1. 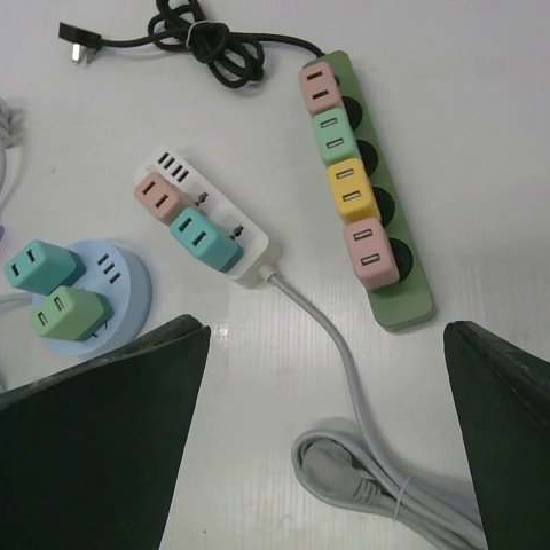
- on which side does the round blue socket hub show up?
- left
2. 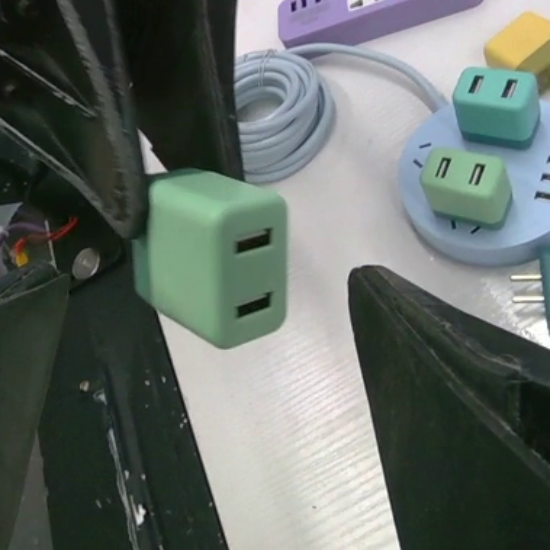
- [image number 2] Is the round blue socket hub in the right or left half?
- right
